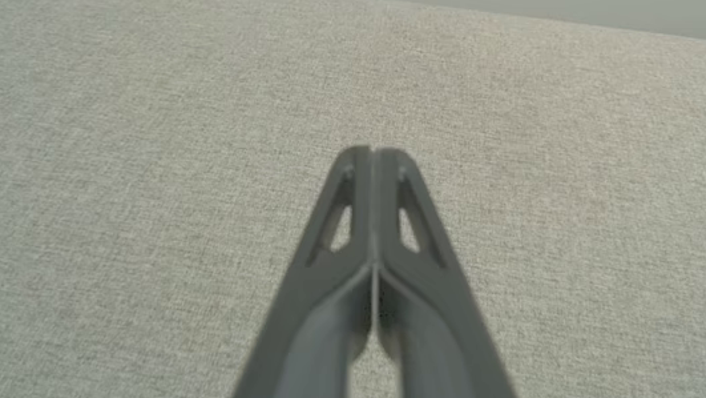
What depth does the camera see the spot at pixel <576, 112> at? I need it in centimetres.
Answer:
35.2
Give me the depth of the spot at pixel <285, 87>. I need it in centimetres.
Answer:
34.6
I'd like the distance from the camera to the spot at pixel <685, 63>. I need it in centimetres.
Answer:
41.0
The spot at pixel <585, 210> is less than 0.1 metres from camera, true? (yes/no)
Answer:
no
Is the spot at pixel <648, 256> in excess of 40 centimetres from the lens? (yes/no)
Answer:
no
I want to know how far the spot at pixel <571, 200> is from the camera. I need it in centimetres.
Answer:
30.2
